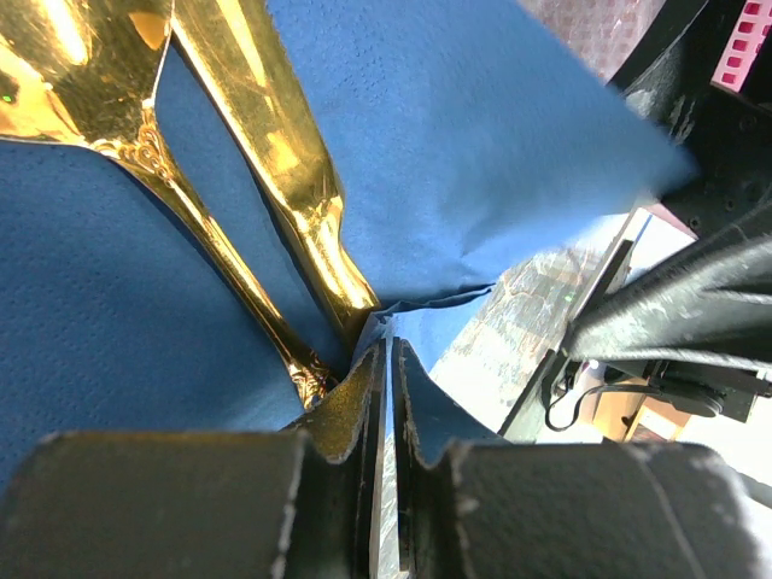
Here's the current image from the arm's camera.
[request] Test item: indicate whether the spoon located at x=81, y=60 is located left or right of the gripper. Reply in plain English.
[reply] With the gripper as reference, the spoon located at x=81, y=60 sits to the left.
[request] camera to the spoon located at x=81, y=60 distance pls
Reply in plain English.
[reply] The scene depth at the spoon located at x=81, y=60 is 6.8 cm.
